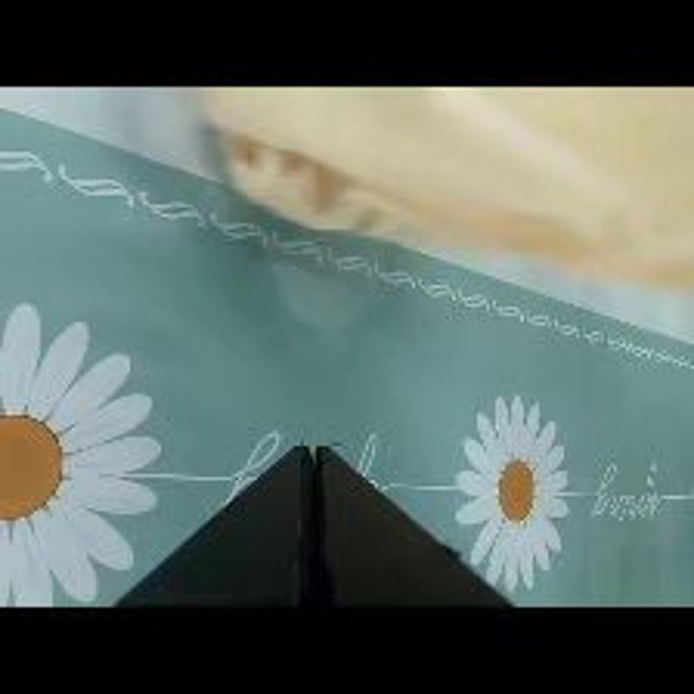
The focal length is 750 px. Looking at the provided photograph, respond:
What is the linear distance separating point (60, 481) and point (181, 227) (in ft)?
0.386

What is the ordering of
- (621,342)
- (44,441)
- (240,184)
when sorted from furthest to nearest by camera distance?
(621,342) > (240,184) > (44,441)

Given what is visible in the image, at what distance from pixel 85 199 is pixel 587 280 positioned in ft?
1.238

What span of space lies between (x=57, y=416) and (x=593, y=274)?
0.408 meters

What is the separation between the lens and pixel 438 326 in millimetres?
431

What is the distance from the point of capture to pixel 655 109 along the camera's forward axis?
0.627 m

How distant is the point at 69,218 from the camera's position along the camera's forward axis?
0.290 metres

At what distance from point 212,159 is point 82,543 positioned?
17.4 centimetres

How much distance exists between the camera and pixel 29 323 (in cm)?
27.7

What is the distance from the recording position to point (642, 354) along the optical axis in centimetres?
59.0

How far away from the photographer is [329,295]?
0.378 m

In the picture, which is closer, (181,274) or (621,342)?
(181,274)

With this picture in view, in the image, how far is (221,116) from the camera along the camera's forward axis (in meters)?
0.340

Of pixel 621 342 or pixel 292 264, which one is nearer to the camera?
pixel 292 264

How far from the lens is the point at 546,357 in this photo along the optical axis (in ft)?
1.646

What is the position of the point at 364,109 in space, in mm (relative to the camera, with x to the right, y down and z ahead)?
(22, -134, 400)

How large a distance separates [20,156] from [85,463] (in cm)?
11.9

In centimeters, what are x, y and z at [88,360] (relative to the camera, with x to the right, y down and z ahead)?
(-9.2, 0.1, 29.1)

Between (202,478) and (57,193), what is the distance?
0.131m

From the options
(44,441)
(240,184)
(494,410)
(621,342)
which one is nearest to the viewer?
(44,441)

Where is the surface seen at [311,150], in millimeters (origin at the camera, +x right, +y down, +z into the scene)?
(-6, -105, 375)

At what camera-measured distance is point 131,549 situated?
29.8cm

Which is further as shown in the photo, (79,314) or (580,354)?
(580,354)
